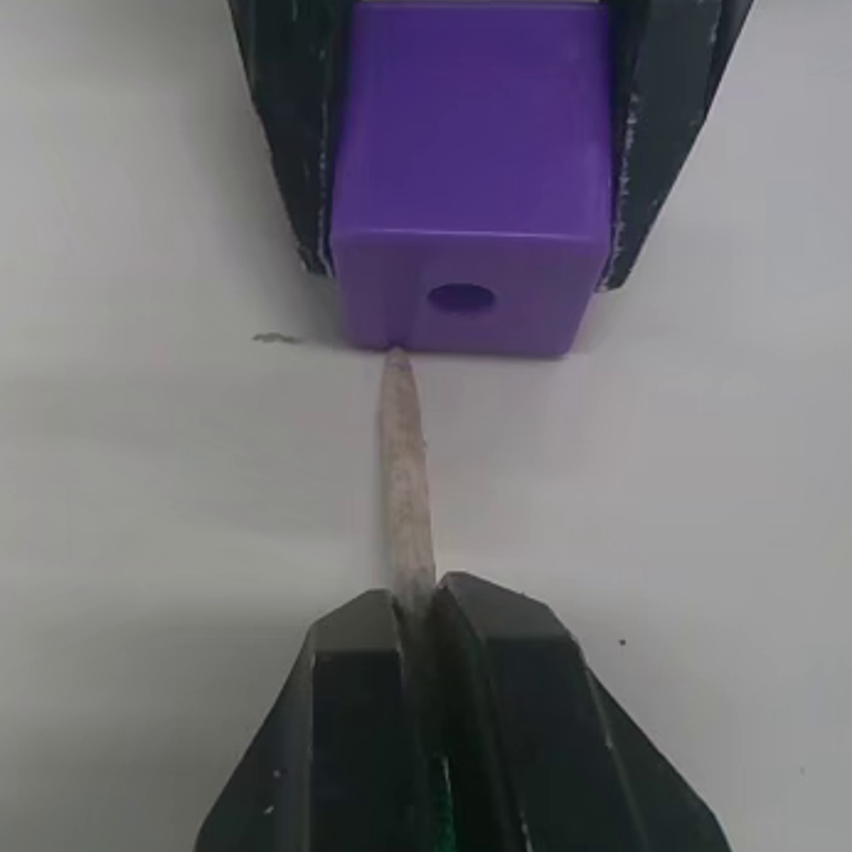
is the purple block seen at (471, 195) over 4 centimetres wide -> no
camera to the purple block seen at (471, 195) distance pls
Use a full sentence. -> Measured from the camera, the purple block seen at (471, 195) is 98 millimetres away.
